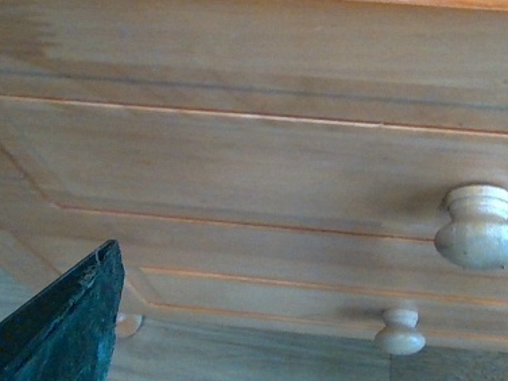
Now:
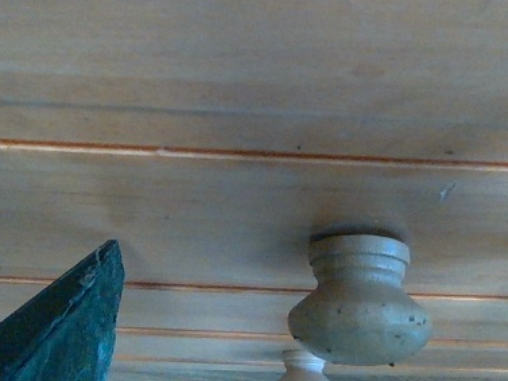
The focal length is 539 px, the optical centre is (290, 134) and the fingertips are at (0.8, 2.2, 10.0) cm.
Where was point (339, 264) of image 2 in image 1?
[469, 203]
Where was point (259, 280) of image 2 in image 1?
[397, 227]
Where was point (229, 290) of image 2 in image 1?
[372, 236]
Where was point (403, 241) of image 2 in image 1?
out of view
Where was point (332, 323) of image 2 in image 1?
[468, 234]
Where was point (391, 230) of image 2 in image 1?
[503, 184]
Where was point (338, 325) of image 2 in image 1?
[473, 235]
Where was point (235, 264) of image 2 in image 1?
[387, 211]
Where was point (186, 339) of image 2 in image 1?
[313, 293]
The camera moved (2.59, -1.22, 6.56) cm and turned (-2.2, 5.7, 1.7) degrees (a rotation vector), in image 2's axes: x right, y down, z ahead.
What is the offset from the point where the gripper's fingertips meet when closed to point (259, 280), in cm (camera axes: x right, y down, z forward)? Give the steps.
In image 1: (397, 227)
Lens distortion: small
With the camera's turn undone = (397, 227) rotated by (2.2, -5.7, -1.7) degrees = (344, 202)
Disparity in x = 344 - 259 = 85 px
Pixels from centre = 344 - 290 = 54 px
Depth = (focal length * move right - pixels from centre * move ahead) / disparity = (539 * 2.59 - 54 * 6.56) / 85 = (1396.01 - 354.24) / 85 = 1041.77 / 85 = 12.3 cm
Right of the camera = (x - centre x) * depth / focal length = (259 - 290) * 12.3 / 539 = -0.7 cm
Down from the camera = (y - centre y) * depth / focal length = (280 - 134) * 12.3 / 539 = 3.3 cm
Offset = (right, down, depth) - fingertips = (-0.7, 3.3, 12.3) - (0.8, 2.2, 10.0) = (-1.5, 1.1, 2.3) cm
Would the fingertips close on that exact spot? no
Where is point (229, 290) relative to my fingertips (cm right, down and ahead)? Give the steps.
In image 1: (372, 236)
Lens distortion: small
With the camera's turn undone = (372, 236) rotated by (2.2, -5.7, -1.7) degrees = (320, 212)
Disparity in x = 320 - 229 = 91 px
Pixels from centre = 320 - 290 = 30 px
Depth = (focal length * move right - pixels from centre * move ahead) / disparity = (539 * 2.59 - 30 * 6.56) / 91 = (1396.01 - 196.8) / 91 = 1199.21 / 91 = 13.2 cm
Right of the camera = (x - centre x) * depth / focal length = (229 - 290) * 13.2 / 539 = -1.5 cm
Down from the camera = (y - centre y) * depth / focal length = (290 - 134) * 13.2 / 539 = 3.8 cm
Offset = (right, down, depth) - fingertips = (-1.5, 3.8, 13.2) - (0.8, 2.2, 10.0) = (-2.3, 1.6, 3.2) cm
Would the fingertips close on that exact spot? no
